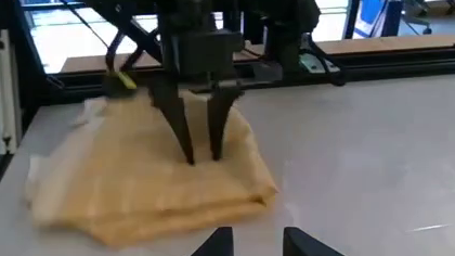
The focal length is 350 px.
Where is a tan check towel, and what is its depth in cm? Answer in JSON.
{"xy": [118, 189], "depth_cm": 34.0}
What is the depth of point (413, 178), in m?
0.371
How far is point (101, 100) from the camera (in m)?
0.471
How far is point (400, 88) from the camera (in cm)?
52.6
